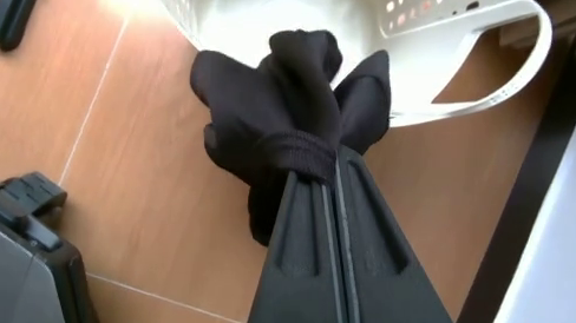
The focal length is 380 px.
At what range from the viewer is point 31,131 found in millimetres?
632

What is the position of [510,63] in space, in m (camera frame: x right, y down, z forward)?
(0.452, -0.199, 0.764)

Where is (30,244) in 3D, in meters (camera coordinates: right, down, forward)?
(-0.297, 0.096, 0.443)

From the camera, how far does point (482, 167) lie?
75.4cm

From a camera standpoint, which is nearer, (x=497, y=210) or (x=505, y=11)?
(x=505, y=11)

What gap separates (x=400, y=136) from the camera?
0.73m

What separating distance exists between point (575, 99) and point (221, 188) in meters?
0.71

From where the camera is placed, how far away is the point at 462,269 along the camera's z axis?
2.448 ft

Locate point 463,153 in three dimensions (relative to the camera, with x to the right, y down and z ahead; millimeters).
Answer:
(348, -15, 748)

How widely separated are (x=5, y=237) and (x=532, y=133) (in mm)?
908

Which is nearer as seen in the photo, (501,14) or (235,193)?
(501,14)

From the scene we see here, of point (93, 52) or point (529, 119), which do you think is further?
point (529, 119)

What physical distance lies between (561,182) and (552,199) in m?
0.04

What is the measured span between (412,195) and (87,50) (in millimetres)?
627

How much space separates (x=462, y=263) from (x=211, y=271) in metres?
0.49

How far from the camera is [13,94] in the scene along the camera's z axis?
24.66 inches

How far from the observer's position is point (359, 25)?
26.30 inches

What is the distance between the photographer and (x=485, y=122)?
75.6 cm

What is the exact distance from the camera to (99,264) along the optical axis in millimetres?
651

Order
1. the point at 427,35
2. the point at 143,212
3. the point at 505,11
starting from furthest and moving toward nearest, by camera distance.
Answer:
the point at 143,212
the point at 427,35
the point at 505,11

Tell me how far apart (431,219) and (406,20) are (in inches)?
14.73

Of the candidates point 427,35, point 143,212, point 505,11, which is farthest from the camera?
point 143,212

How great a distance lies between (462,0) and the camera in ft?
1.59
